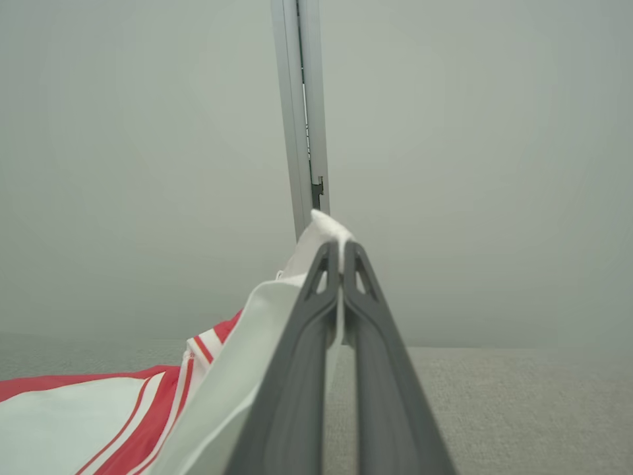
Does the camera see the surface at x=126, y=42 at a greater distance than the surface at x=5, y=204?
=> no
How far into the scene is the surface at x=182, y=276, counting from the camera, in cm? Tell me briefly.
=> Somewhere near 70.4 cm.
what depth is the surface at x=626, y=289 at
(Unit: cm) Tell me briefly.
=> About 52.4 cm from the camera.
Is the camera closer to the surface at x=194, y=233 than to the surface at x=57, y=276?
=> yes
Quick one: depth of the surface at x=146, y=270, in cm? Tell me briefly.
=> 71.8 cm or so.
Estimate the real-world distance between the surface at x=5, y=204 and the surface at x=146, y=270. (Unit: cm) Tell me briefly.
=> Looks like 35.4 cm.
